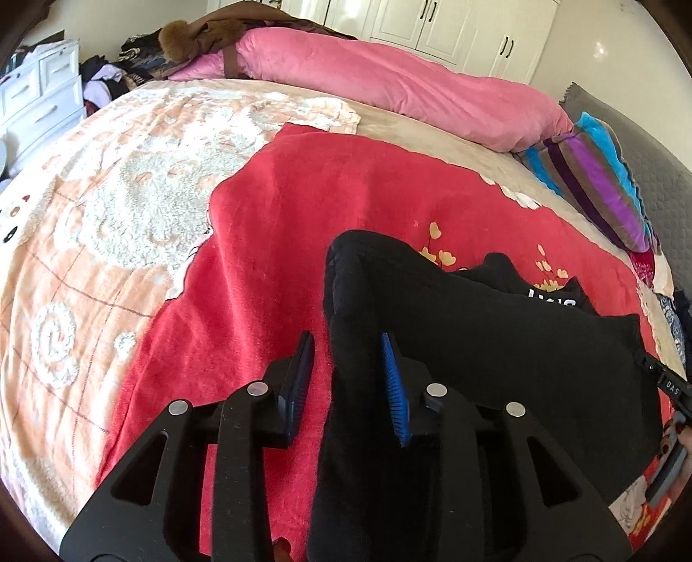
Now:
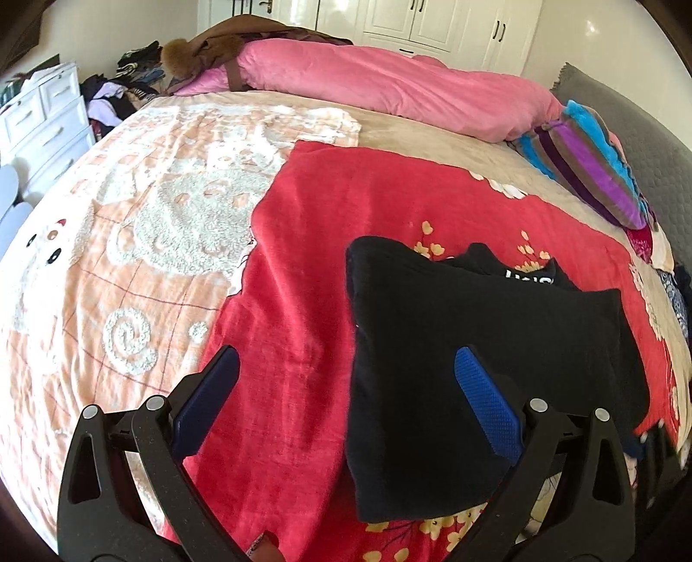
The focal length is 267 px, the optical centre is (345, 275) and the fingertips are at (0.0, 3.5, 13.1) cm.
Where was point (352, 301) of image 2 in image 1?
[330, 323]
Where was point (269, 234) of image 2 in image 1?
[227, 220]
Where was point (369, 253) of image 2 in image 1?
[359, 254]
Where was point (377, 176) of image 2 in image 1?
[376, 165]
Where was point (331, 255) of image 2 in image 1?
[306, 253]
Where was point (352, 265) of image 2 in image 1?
[335, 270]
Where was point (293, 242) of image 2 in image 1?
[257, 233]
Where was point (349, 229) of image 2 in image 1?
[335, 221]
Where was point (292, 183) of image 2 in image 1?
[270, 161]
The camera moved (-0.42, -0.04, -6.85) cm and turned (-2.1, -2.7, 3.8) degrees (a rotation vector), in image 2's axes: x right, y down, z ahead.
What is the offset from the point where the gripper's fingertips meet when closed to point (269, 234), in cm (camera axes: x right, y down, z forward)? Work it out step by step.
In image 1: (227, 220)
Lens distortion: too large to triangulate
Estimated depth ≈ 23.1 cm
Right of the camera ≈ -6.8 cm
Down from the camera ≈ -3.7 cm
Offset = (right, down, depth) - fingertips = (-6.8, -3.7, 23.1) - (0.0, 3.5, 13.1) = (-6.8, -7.2, 10.0) cm
Would the fingertips close on that exact spot? no
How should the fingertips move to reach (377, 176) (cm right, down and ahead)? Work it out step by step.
In image 1: (376, 165)
Lens distortion: small
Corrected for the turn = (376, 165) rotated by (2.1, 2.7, -3.8) degrees = (382, 150)
Disparity in y = 150 - 176 = -26 px
Pixels from centre = 150 - 275 = -125 px
Depth = (focal length × move down - pixels from centre × move ahead) / disparity = (267 × (-0.04) - (-125) × (-6.85)) / (-26) = (-10.68 - 856.25) / (-26) = -866.93 / (-26) = 33.3 cm
Right of the camera ≈ 4.2 cm
Down from the camera ≈ -13.0 cm
Offset = (right, down, depth) - fingertips = (4.2, -13.0, 33.3) - (0.0, 3.5, 13.1) = (4.2, -16.5, 20.2) cm
Would the fingertips close on that exact spot? no
